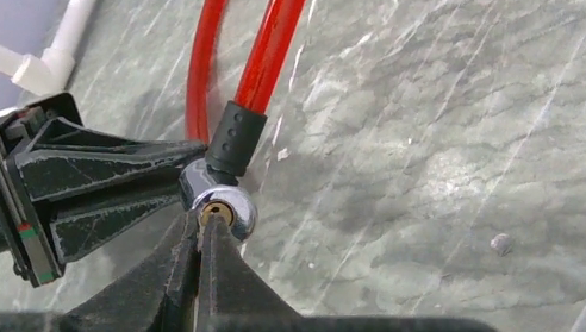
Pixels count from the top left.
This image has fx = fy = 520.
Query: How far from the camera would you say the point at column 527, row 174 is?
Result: 17.5 centimeters
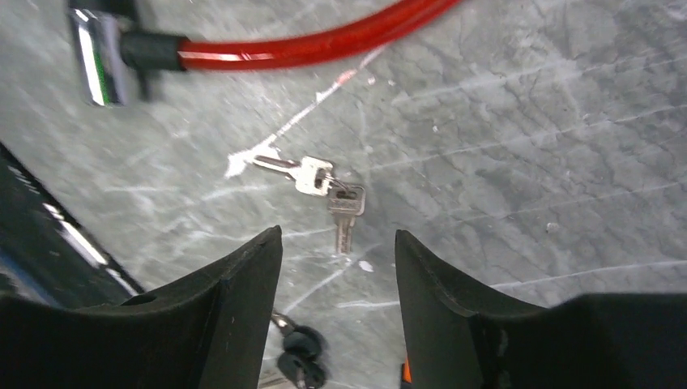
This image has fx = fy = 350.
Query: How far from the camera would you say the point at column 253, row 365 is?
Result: 10.8 centimeters
